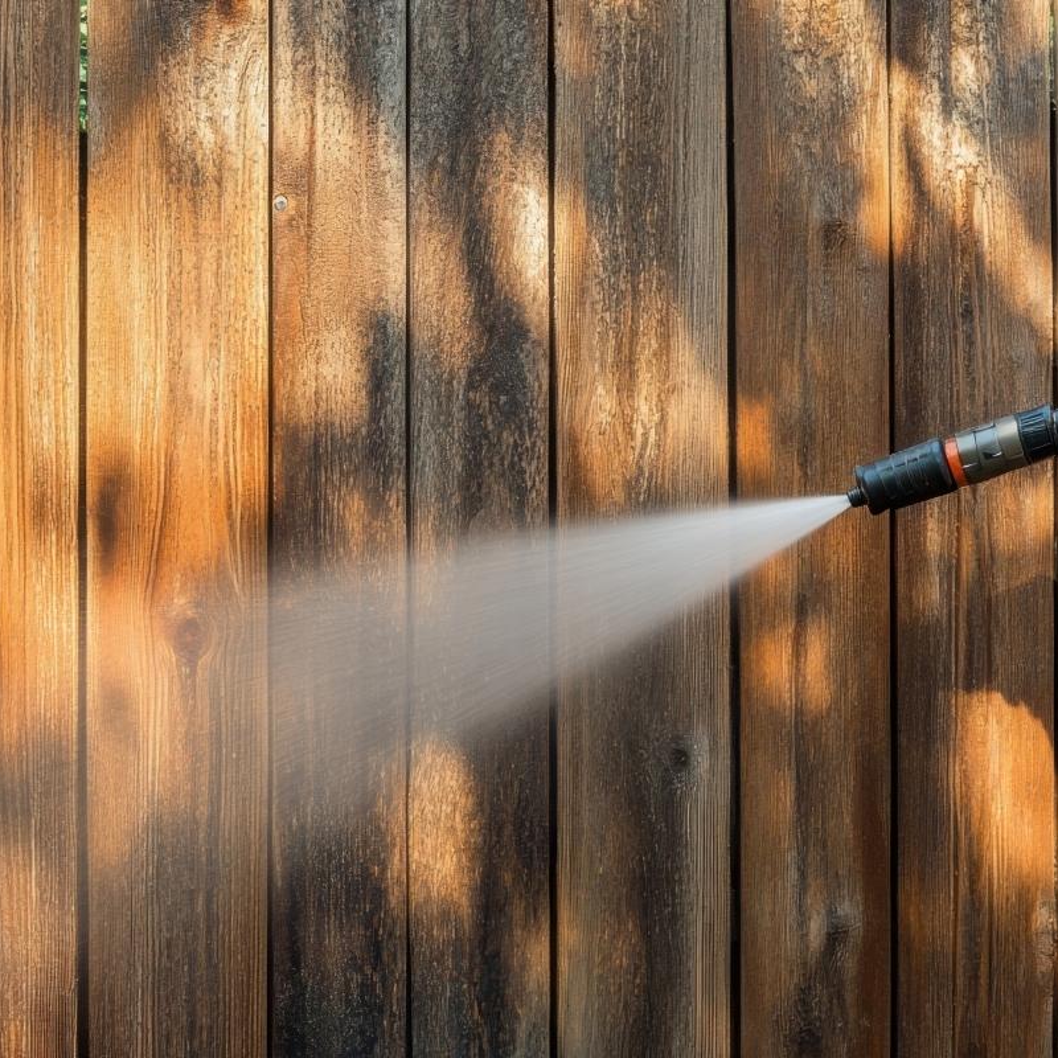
Estimate the black rubber grip at pixel (906,478)'s real width, not how big it looks in the image. Use centimeters.

The breadth of the black rubber grip at pixel (906,478) is about 3.5 cm.

how big is the black rubber grip at pixel (906,478) lengthwise
Use centimeters.

At its longest, the black rubber grip at pixel (906,478) measures roughly 6.0 cm.

camera to the black rubber grip at pixel (906,478) distance pls
Use centimeters.

Looking through the camera, the black rubber grip at pixel (906,478) is about 98.2 cm away.

